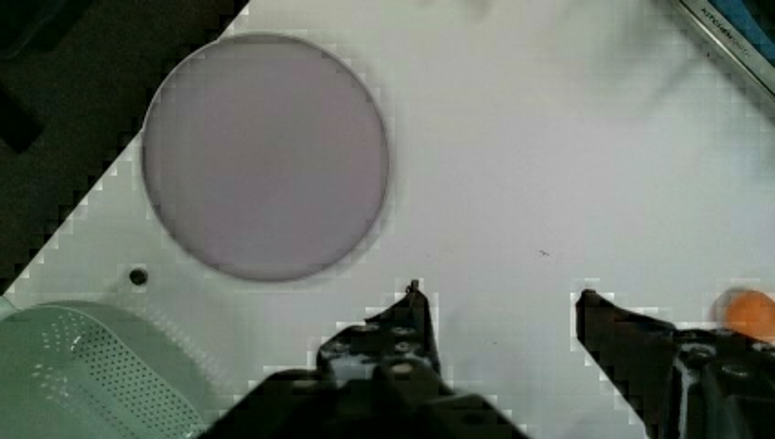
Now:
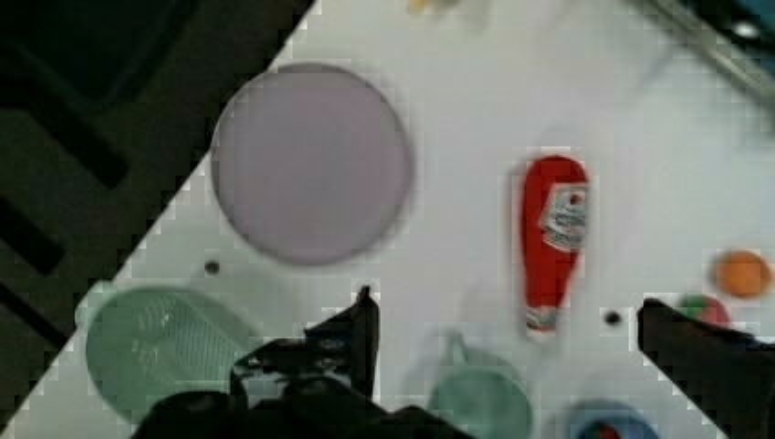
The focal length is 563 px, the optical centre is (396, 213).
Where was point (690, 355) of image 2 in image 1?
on the gripper
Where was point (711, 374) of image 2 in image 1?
on the gripper
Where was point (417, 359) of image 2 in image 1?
hidden
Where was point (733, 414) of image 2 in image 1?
on the gripper
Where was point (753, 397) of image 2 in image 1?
on the gripper
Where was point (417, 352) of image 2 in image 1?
hidden
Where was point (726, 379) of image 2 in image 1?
on the gripper
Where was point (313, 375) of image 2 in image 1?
on the gripper
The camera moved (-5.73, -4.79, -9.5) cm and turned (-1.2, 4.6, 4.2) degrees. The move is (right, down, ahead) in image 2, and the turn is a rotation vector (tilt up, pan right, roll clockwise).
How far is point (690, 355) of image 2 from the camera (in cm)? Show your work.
Match in image 1: it moves with the camera, so can't triangulate
Estimated depth ≈ 14.3 cm
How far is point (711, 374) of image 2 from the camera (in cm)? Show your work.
Match in image 1: it moves with the camera, so can't triangulate
Estimated depth ≈ 13.3 cm
